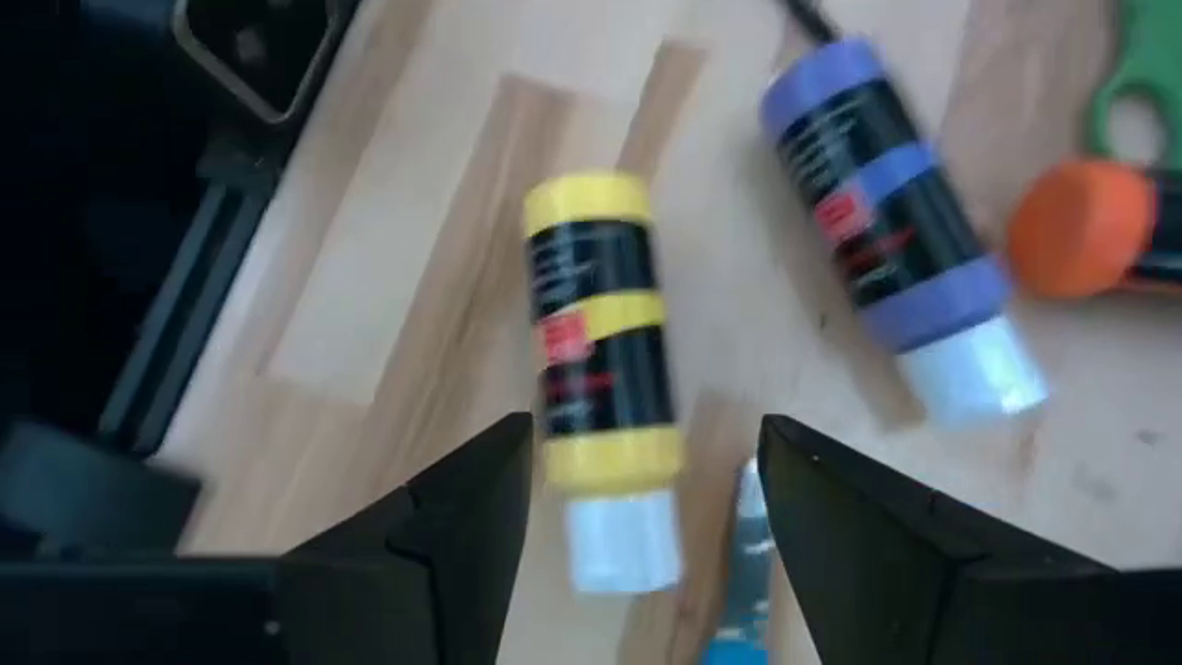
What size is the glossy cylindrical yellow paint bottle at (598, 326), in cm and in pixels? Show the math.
Actual span ≈ 9.9 cm
Edges: (581, 175), (629, 591)
Span in the image = √((629 - 581)² + (591 - 175)²) = 419 px
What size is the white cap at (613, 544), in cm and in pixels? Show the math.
Actual span ≈ 2.5 cm
Edges: (572, 549), (679, 538)
Span in the image = √((679 - 572)² + (549 - 538)²) = 108 px
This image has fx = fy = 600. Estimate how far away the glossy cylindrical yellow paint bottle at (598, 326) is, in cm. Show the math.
Depth = focal length × actual span / span in the image = 600 × 9.9 / 419 = 14.2 cm
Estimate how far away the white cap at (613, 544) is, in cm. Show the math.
Depth = focal length × actual span / span in the image = 600 × 2.5 / 108 = 13.9 cm
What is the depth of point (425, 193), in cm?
18.2
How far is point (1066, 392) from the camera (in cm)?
16.2
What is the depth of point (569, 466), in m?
0.139
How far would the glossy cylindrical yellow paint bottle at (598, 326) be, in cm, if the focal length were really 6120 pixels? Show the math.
Depth = focal length × actual span / span in the image = 6120 × 9.9 / 419 = 144.6 cm
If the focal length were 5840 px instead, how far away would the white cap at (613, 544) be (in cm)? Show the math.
Depth = focal length × actual span / span in the image = 5840 × 2.5 / 108 = 135.2 cm
